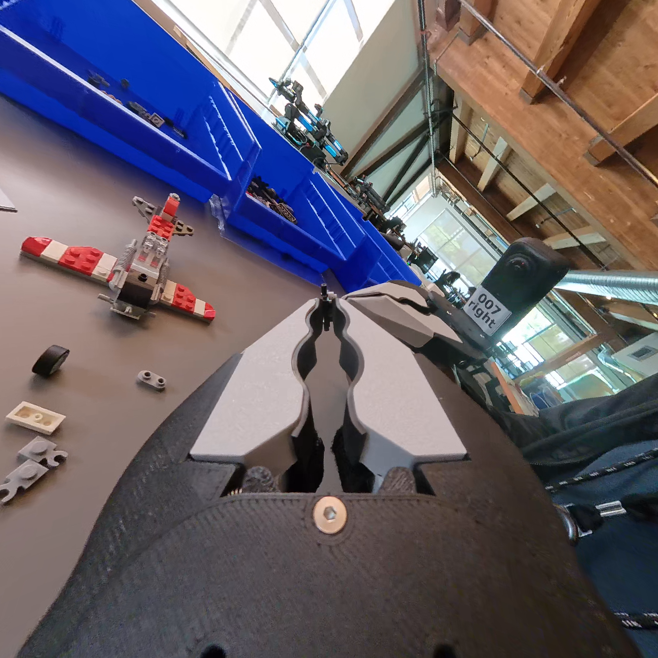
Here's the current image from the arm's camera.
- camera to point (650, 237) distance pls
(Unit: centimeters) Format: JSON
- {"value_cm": 355.7}
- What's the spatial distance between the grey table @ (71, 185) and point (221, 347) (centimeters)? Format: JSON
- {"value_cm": 17.9}
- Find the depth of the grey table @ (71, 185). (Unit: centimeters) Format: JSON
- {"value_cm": 22.3}
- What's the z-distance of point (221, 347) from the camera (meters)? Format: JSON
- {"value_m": 0.222}
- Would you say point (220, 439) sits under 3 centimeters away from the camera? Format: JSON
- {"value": false}
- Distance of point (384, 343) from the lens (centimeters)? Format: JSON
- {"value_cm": 9.9}
